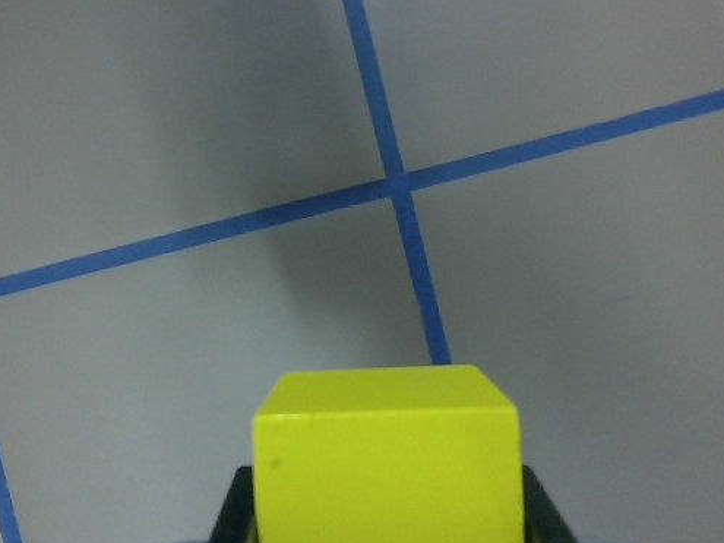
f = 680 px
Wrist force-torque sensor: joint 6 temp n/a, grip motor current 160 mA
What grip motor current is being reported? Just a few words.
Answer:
160 mA
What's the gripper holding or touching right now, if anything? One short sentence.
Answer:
It's holding a bright yellow-green block-shaped object.
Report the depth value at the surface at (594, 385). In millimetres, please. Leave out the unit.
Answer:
354
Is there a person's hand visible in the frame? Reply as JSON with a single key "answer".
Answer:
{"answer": "no"}
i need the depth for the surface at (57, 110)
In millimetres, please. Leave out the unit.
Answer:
341
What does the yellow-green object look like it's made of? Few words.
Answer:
Probably plastic
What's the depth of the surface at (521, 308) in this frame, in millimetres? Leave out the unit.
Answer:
352
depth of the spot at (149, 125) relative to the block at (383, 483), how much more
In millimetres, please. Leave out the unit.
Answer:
217
